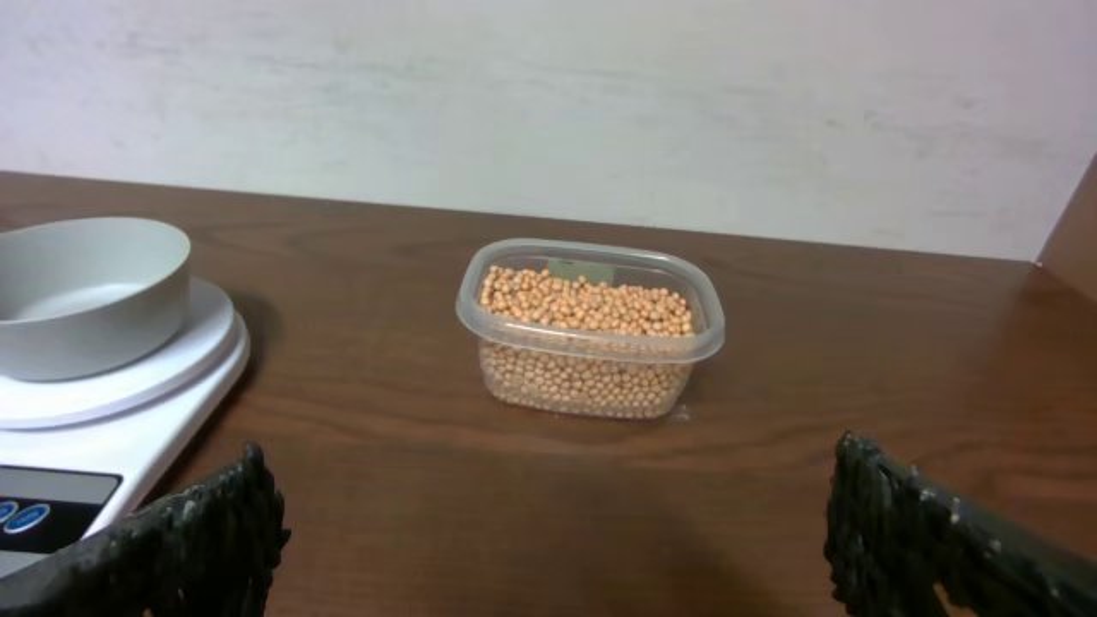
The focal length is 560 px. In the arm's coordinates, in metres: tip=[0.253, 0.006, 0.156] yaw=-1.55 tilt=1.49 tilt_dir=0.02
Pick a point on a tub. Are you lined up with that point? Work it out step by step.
Tub: at (592, 335)
Where the gripper would land if lowered straight down: below the picture
Gap right in the picture ~ 0.031 m
Gap up in the picture ~ 0.193 m
Picture right, in the arm's axes = (cos(yaw), sin(yaw)) = (cos(-1.55), sin(-1.55)) = (0.021, -1.000)
Picture up, in the arm's axes = (-sin(yaw), cos(yaw)) = (1.000, 0.021)
Move = gap right * picture right + gap up * picture up = 0.031 * (0.021, -1.000) + 0.193 * (1.000, 0.021) = (0.194, -0.027) m
New position = tip + move = (0.253, 0.006) + (0.194, -0.027) = (0.447, -0.021) m
Length of the move = sqrt(0.194**2 + (-0.027)**2) = 0.196 m
Lined up (within 0.02 m)? 0.196 >= 0.02, so no
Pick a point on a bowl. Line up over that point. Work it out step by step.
Bowl: at (86, 292)
Where the gripper would land if lowered straight down: below the picture
Gap right in the picture ~ -0.281 m
Gap up in the picture ~ 0.237 m
Picture right, in the arm's axes = (cos(yaw), sin(yaw)) = (cos(-1.55), sin(-1.55)) = (0.021, -1.000)
Picture up, in the arm's axes = (-sin(yaw), cos(yaw)) = (1.000, 0.021)
Move = gap right * picture right + gap up * picture up = -0.281 * (0.021, -1.000) + 0.237 * (1.000, 0.021) = (0.231, 0.286) m
New position = tip + move = (0.253, 0.006) + (0.231, 0.286) = (0.484, 0.292) m
Length of the move = sqrt(0.231**2 + 0.286**2) = 0.368 m
Lined up before the move (within 0.02 m)? 0.368 >= 0.02, so no
